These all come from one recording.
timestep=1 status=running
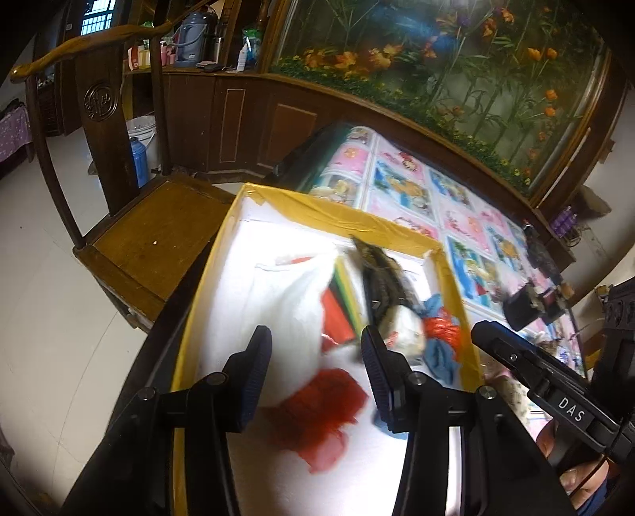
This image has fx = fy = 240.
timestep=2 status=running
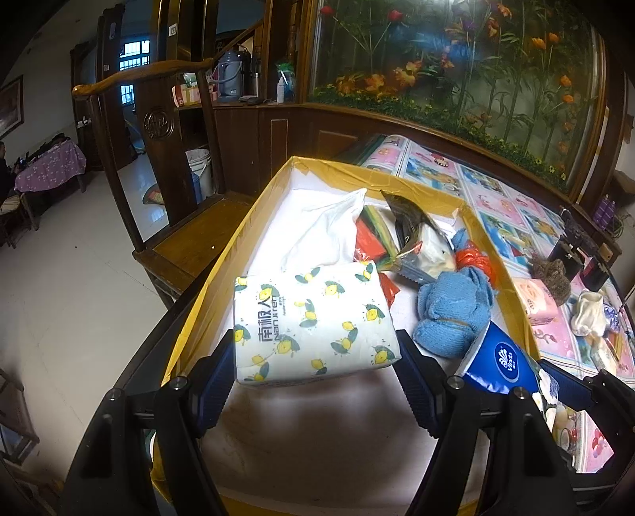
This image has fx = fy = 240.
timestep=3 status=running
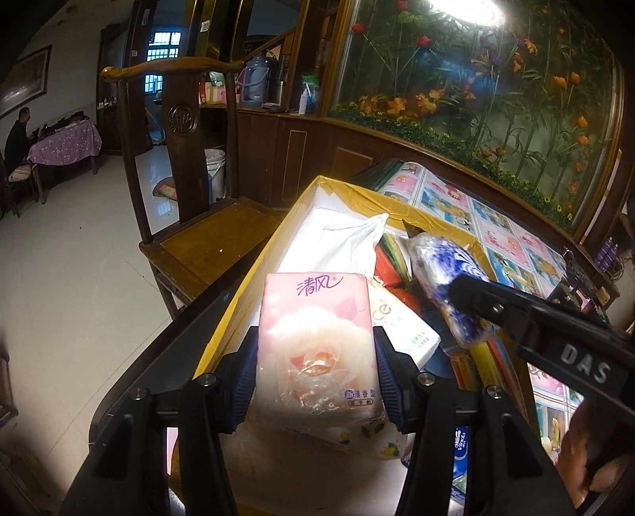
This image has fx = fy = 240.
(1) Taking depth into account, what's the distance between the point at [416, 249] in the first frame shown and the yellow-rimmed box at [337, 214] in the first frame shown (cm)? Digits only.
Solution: 10.8
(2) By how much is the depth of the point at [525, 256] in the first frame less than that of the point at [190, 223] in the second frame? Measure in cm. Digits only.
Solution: 21.9
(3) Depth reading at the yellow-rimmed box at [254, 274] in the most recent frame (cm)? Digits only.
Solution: 15.2
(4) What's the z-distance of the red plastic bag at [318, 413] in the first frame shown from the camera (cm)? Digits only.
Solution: 13.6
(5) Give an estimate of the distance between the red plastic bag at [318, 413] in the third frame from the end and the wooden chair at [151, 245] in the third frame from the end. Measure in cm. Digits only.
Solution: 56.6
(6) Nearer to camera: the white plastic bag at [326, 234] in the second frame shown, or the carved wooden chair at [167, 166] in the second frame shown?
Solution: white plastic bag
